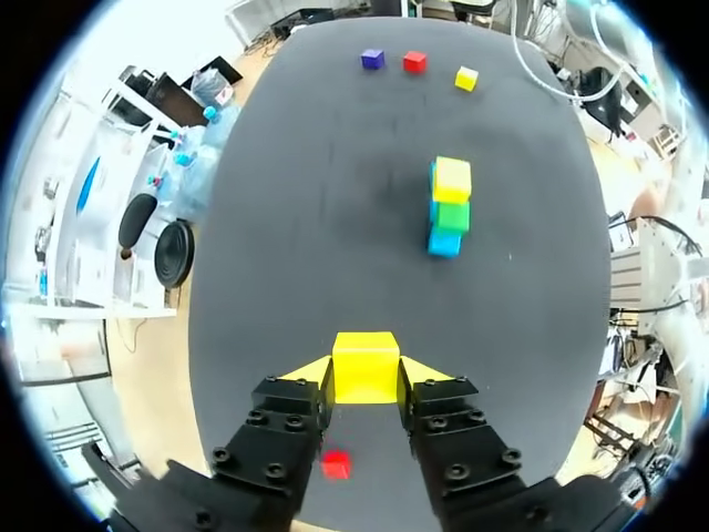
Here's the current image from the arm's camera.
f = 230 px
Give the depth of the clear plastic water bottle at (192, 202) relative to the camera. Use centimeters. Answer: 90.9 cm.
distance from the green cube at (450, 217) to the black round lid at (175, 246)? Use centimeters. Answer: 112.1 cm.
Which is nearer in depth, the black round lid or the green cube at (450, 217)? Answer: The green cube.
